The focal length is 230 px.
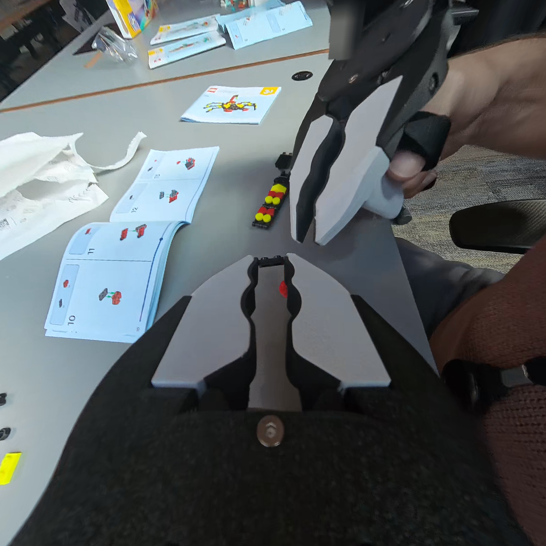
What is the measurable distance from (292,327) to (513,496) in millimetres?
138

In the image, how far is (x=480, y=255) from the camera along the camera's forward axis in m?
0.947

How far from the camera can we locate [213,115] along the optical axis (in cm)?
35.6

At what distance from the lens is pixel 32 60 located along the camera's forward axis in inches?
91.79

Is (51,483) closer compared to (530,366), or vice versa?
(51,483)

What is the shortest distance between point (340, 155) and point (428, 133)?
0.146 ft

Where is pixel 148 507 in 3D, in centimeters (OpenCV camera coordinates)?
(-2.1, 4.0, 3.9)

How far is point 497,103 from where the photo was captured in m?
0.163

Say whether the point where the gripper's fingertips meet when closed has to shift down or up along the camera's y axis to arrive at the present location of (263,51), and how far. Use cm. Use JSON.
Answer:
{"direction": "up", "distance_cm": 43.0}

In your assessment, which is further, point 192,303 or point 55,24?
point 55,24

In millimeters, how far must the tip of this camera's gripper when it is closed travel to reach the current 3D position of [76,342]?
188

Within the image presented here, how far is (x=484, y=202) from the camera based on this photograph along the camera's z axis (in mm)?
1055

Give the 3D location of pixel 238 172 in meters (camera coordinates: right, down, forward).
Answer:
(-0.042, -0.122, 0.278)

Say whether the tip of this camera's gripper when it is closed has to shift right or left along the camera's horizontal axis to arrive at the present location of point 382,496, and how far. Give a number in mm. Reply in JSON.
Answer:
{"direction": "right", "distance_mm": 20}

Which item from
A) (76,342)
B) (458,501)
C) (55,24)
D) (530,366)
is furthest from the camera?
(55,24)

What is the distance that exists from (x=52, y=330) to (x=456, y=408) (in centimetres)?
28.4

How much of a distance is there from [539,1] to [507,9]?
0.312ft

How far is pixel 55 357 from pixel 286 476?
0.783ft

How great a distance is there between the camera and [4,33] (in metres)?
1.579

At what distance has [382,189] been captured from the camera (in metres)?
0.138

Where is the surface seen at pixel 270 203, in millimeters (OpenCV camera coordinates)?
(-3, -72, 235)

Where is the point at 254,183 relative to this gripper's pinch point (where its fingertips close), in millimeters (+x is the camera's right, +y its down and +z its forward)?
(-21, -94, 121)

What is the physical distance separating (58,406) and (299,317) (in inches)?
8.22

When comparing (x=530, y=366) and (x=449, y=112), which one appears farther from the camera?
(x=449, y=112)

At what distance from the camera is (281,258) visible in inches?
5.67

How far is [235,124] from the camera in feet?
1.101

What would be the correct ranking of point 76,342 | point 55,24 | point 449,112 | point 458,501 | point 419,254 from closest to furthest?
point 458,501
point 449,112
point 76,342
point 419,254
point 55,24
